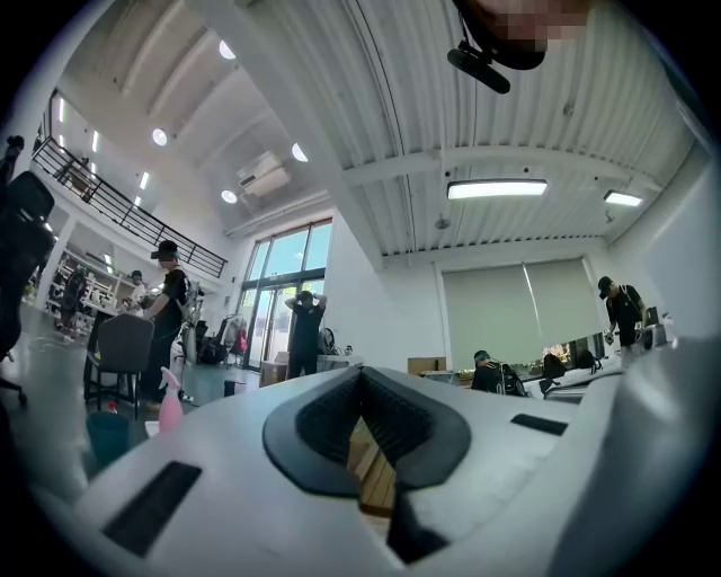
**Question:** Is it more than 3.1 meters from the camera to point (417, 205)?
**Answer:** no

